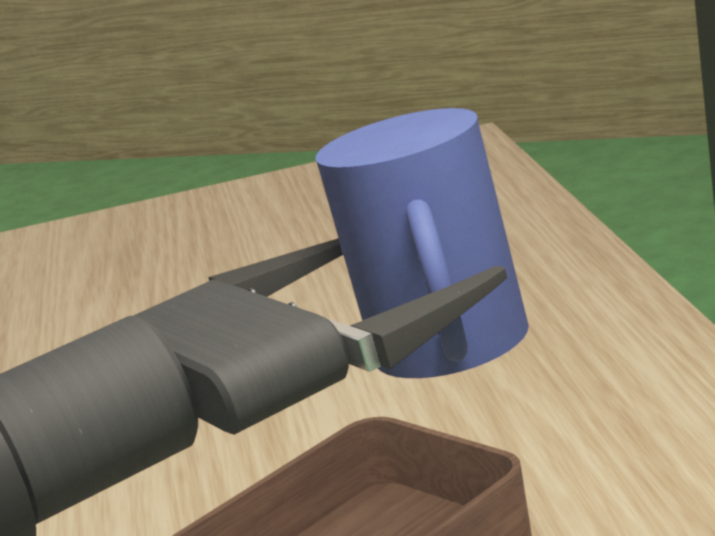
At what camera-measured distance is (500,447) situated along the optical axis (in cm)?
106.9

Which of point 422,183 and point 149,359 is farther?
point 422,183

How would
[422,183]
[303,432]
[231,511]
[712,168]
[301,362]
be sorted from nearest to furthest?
[301,362]
[422,183]
[231,511]
[303,432]
[712,168]

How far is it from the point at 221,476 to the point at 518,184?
61.4cm

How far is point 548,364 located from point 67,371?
27.41 inches

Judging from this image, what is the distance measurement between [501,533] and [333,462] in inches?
5.68

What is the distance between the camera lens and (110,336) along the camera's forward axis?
21.63 inches

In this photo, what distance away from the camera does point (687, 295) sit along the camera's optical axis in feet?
8.996

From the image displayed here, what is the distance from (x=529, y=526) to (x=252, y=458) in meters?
0.257

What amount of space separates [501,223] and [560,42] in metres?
3.088

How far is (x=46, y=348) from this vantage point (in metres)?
1.402

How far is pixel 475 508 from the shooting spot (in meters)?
0.901

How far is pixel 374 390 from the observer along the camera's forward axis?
1.193m

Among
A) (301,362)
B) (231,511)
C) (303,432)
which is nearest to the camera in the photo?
(301,362)

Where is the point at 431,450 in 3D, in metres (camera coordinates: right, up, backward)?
(0.050, -0.123, -1.001)

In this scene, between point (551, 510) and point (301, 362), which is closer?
point (301, 362)

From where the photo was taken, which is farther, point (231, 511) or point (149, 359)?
point (231, 511)

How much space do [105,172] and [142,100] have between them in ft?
0.750

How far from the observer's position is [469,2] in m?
3.694

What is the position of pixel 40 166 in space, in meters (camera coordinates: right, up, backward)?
(-0.938, 0.301, -4.404)

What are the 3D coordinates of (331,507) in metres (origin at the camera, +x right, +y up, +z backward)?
(-0.018, -0.164, -1.020)

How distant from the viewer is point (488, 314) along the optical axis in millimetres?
621

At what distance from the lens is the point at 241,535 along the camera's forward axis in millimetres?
965
